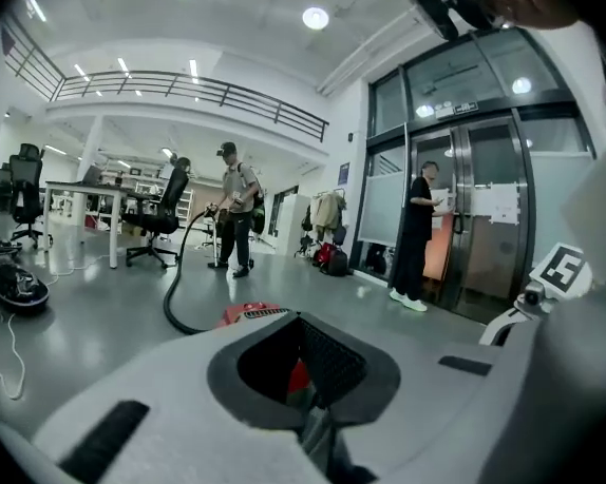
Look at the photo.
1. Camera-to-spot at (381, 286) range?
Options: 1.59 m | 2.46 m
2.46 m
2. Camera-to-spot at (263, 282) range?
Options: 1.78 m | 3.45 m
1.78 m
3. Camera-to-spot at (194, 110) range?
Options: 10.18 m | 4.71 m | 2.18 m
2.18 m
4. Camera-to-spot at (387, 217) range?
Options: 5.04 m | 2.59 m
2.59 m
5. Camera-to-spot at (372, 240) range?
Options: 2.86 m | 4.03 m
2.86 m
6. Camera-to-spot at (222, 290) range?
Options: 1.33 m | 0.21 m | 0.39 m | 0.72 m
1.33 m
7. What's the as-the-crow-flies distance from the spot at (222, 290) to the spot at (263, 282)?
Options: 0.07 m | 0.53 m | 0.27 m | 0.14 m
0.53 m
